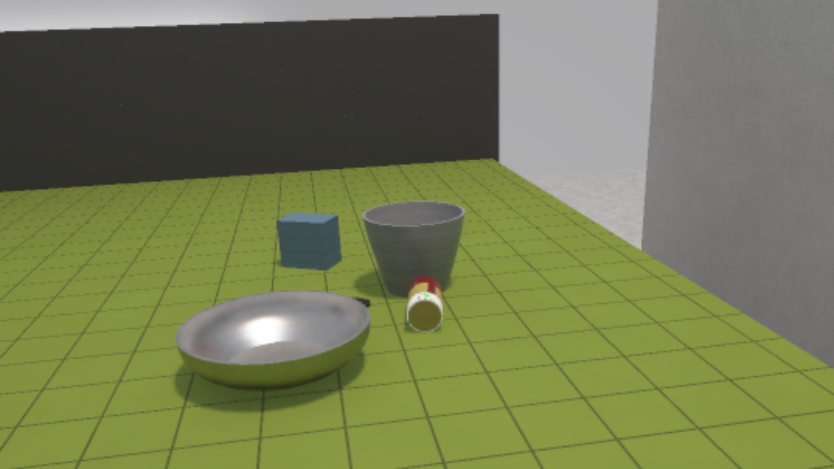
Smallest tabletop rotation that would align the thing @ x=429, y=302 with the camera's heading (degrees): 2°
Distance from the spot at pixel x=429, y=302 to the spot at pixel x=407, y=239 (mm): 67 mm
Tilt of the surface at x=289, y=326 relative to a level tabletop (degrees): 35°
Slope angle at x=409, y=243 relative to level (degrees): 78°
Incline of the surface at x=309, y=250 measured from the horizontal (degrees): 90°
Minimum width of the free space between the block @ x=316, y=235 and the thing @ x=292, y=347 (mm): 142 mm
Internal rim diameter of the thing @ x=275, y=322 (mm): 116 mm
